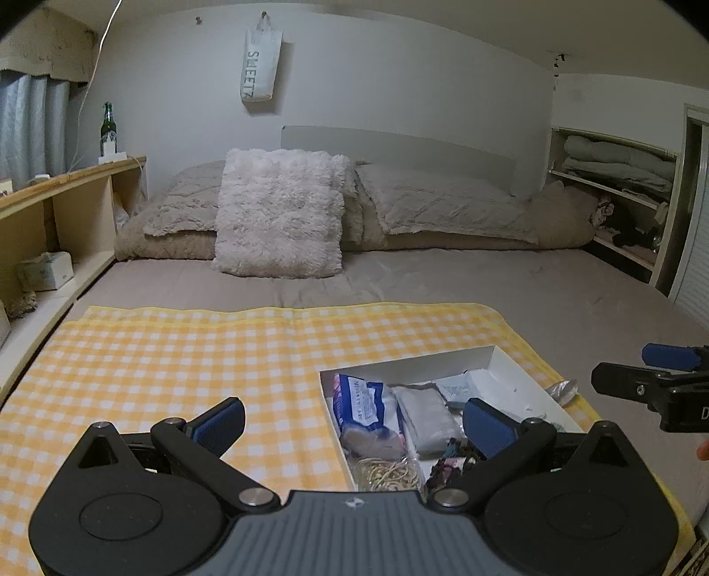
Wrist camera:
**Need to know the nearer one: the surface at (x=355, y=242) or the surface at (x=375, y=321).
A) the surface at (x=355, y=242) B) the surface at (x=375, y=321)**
B

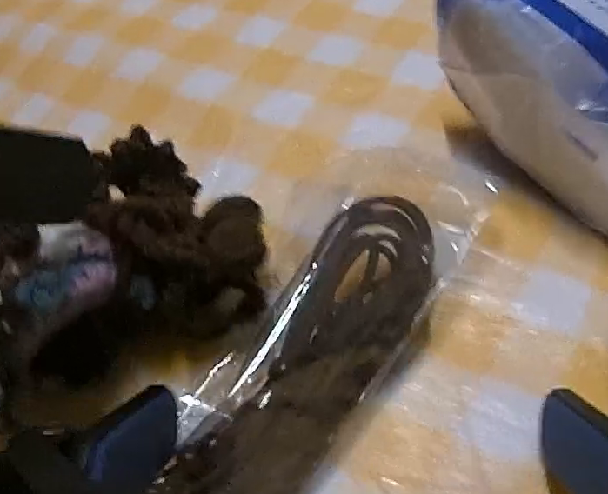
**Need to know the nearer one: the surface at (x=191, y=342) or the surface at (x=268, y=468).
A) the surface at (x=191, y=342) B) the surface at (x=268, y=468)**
B

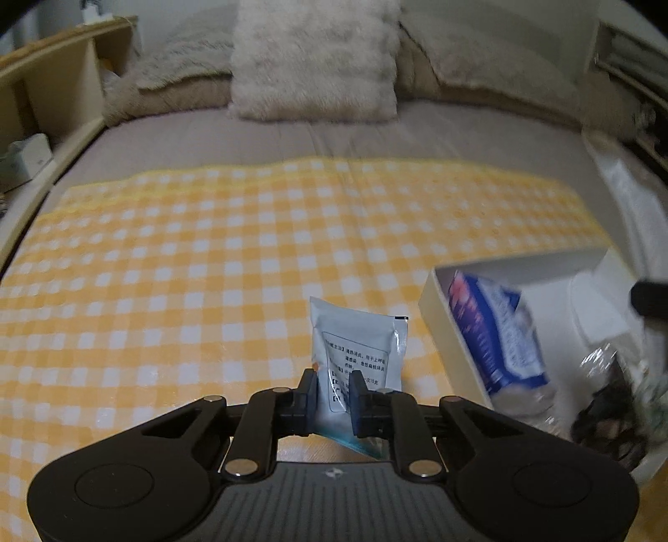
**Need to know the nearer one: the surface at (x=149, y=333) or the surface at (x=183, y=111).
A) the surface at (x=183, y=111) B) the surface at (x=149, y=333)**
B

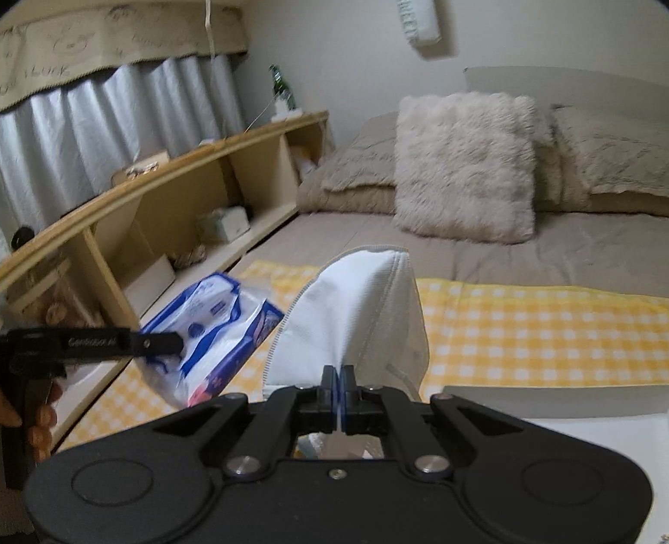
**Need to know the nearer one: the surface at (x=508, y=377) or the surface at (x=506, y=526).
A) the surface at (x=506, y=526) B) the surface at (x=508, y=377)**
A

